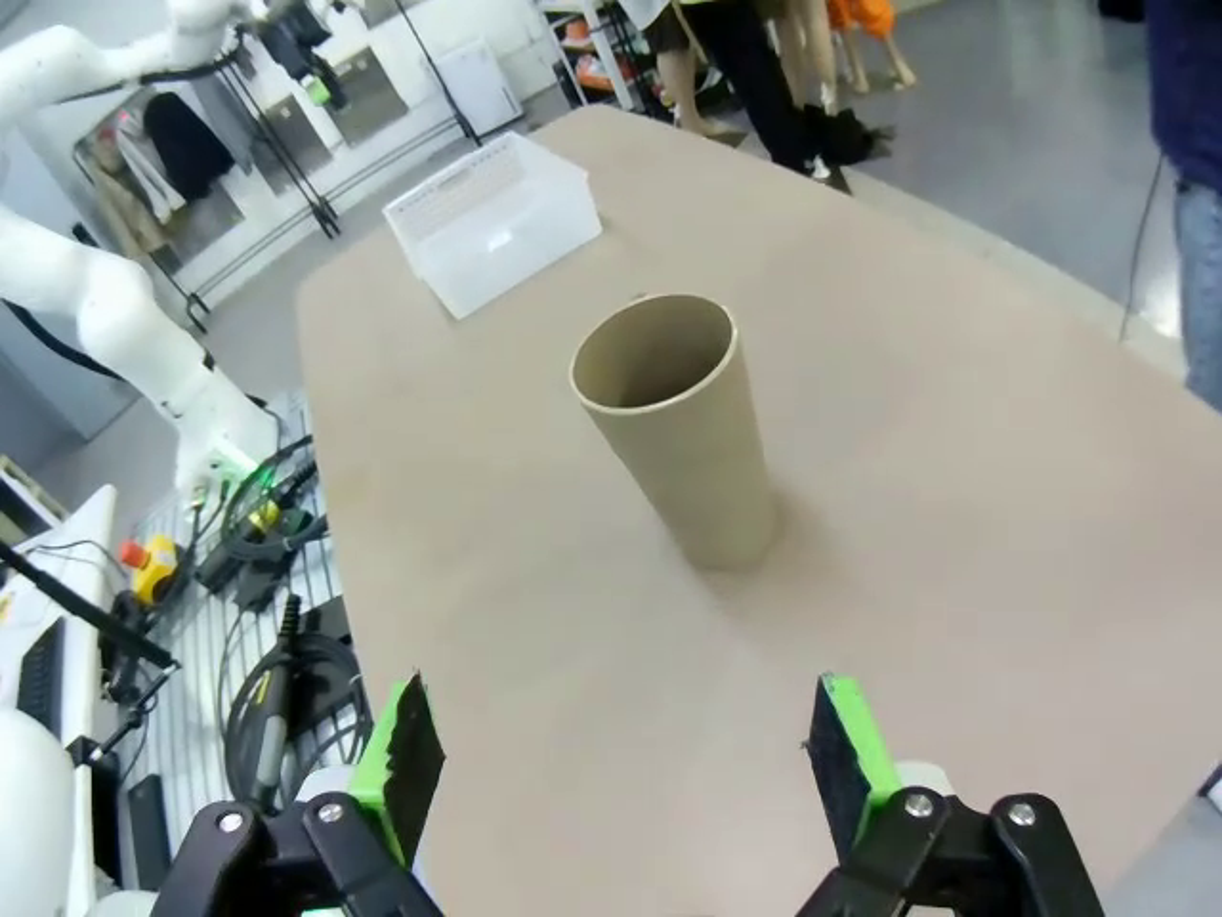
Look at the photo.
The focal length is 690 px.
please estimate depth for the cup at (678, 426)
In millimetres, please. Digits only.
316
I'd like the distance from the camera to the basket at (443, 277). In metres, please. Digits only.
0.68
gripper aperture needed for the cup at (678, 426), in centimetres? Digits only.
8
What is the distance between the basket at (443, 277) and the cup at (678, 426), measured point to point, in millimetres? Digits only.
455
